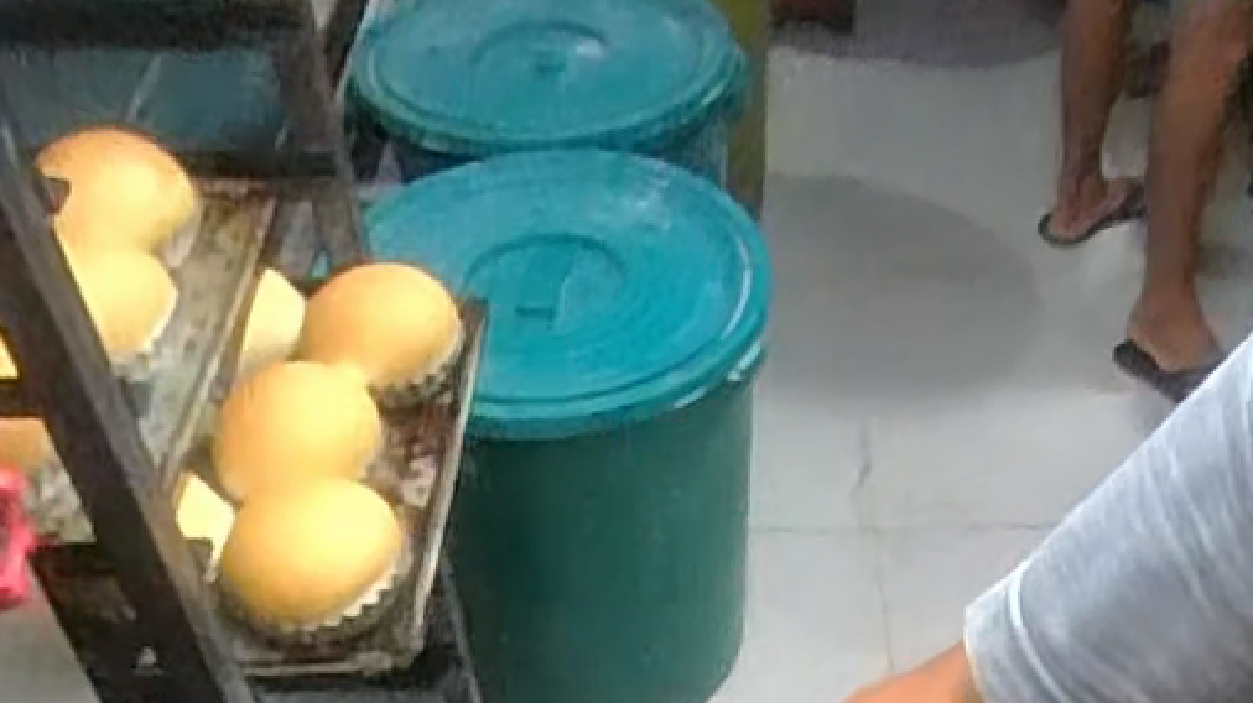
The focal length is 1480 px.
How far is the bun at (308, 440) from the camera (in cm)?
87.1
